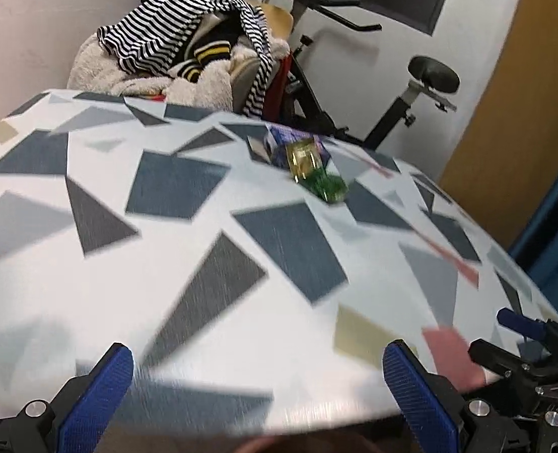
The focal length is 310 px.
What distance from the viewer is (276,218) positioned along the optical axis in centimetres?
33.2

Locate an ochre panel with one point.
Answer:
[525,86]

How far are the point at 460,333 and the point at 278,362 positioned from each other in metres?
0.213

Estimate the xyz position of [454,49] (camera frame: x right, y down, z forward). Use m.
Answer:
(0.780, -0.793, 1.043)

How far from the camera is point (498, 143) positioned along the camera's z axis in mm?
653

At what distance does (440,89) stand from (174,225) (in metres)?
1.070

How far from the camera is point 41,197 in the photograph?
23.4cm

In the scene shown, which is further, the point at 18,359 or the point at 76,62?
the point at 76,62

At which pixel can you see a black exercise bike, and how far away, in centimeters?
[434, 74], 89.0 centimeters

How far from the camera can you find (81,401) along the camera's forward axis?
6.4cm

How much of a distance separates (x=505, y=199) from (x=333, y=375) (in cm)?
79.0

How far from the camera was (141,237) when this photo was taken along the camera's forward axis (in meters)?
0.241

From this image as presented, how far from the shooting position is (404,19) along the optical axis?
45.26 inches

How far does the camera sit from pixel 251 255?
0.877 ft

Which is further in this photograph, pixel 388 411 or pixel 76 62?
pixel 76 62

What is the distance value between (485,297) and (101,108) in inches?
26.72

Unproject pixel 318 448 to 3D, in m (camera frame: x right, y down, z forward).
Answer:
(0.058, 0.286, 0.327)

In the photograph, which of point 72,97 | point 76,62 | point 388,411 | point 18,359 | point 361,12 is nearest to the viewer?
point 18,359

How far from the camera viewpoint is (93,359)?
0.475 ft
